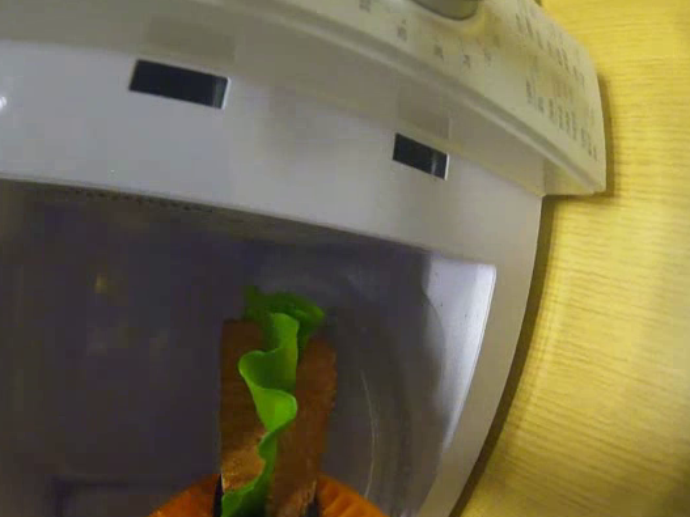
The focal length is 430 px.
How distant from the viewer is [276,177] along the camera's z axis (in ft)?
0.296

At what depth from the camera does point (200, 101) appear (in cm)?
7.8

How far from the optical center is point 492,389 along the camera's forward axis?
16.2cm

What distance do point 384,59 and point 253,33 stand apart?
0.088 feet

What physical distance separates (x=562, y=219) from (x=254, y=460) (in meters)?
0.168

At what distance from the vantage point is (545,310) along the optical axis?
0.584 ft

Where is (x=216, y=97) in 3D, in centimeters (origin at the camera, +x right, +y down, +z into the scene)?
(-2.5, -4.0, 8.0)

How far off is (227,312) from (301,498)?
0.094m

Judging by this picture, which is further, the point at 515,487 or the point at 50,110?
the point at 515,487

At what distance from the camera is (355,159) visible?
0.334 ft

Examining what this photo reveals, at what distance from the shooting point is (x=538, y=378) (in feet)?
0.574

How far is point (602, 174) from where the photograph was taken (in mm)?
137

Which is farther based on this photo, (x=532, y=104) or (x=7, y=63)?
(x=532, y=104)

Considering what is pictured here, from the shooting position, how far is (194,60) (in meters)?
0.075

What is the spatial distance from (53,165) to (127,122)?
0.017 meters

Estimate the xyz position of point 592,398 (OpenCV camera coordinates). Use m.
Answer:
(0.114, 0.064, 0.153)

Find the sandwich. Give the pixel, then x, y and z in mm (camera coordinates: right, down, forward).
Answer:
[274,414], at (-17, 45, 98)

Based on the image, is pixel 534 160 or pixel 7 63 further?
pixel 534 160

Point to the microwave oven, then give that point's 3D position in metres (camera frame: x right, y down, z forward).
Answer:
[202, 152], at (-0.028, -0.025, 0.080)
